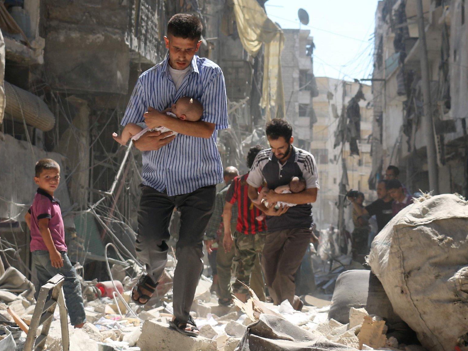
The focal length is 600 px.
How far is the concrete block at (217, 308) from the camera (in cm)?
735.5
